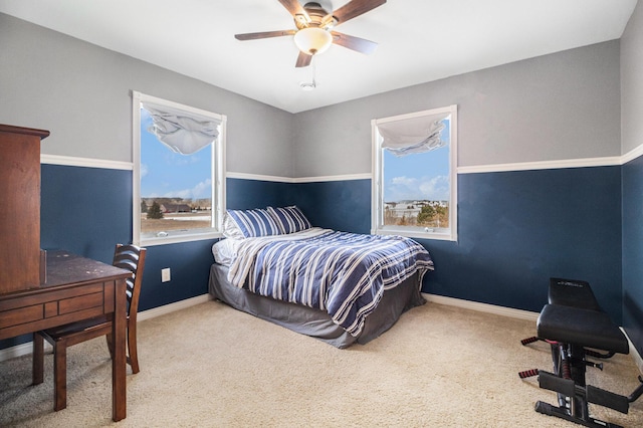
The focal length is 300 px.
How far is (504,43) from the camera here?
101 inches

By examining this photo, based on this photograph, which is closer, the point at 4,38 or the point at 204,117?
the point at 4,38

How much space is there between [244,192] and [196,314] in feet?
5.00

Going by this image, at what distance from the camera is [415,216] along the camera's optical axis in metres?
3.55

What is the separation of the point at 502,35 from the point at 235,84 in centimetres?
264

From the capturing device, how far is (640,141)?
2.04m

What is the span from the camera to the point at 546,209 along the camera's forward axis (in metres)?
2.75

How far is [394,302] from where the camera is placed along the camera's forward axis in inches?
108

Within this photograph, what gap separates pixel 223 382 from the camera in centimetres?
185

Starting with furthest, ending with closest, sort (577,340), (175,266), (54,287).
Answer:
1. (175,266)
2. (577,340)
3. (54,287)

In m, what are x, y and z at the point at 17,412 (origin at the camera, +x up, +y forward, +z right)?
(-1.02, 1.56, -1.57)

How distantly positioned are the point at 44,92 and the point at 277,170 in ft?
8.18

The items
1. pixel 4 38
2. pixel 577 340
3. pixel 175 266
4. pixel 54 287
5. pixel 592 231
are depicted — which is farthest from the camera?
pixel 175 266

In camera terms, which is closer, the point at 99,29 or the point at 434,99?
the point at 99,29

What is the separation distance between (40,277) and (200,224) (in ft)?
6.88

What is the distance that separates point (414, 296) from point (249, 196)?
2.29 meters

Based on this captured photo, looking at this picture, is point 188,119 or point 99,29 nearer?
point 99,29

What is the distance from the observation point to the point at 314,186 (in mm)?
4285

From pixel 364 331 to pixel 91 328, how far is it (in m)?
1.74

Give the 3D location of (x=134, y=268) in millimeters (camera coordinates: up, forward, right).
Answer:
(-356, 1967, -1218)

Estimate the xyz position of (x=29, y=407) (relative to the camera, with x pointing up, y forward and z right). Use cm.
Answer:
(-102, 160, -154)

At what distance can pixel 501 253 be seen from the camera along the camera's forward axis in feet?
9.70

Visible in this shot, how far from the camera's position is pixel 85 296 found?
1361 millimetres
